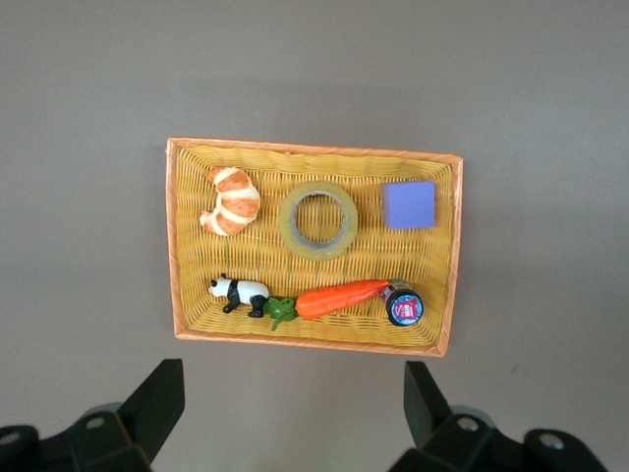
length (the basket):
39.7 centimetres
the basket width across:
27.7 centimetres
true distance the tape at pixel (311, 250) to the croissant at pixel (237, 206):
11.8 centimetres
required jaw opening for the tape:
10.7 centimetres
